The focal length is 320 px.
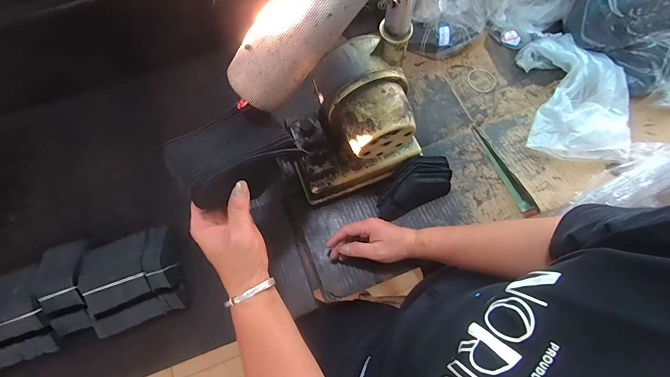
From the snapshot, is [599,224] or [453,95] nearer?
[599,224]

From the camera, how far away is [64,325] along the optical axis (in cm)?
48.4

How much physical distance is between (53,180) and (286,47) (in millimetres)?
598

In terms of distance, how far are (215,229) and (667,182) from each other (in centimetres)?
68.6

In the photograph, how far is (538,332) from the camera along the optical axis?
0.873 ft

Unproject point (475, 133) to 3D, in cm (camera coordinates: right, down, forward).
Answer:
(26.6, -10.4, 61.5)

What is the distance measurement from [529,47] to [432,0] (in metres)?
0.21

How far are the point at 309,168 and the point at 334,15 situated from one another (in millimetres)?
287

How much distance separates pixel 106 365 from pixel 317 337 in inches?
12.70

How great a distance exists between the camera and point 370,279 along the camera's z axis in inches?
21.21

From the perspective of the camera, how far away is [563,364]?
0.24 meters

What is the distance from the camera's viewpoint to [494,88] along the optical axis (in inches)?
25.39

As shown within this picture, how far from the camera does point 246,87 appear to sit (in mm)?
309

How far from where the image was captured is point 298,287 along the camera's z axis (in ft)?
1.74

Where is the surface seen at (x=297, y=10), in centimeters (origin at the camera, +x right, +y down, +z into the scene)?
(-3.0, -14.1, 25.8)

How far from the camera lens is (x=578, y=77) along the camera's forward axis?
59.7 cm

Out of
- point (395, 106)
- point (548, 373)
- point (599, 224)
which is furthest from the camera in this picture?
point (395, 106)

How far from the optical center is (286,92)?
31.8 cm

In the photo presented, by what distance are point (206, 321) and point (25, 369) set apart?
25.6 cm

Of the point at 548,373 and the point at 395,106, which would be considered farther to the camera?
the point at 395,106

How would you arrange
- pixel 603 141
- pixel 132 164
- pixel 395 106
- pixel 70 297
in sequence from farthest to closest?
pixel 132 164 > pixel 603 141 > pixel 70 297 > pixel 395 106

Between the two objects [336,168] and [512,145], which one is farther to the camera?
[512,145]

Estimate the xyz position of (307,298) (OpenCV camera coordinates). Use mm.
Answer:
(-45, 177, 523)
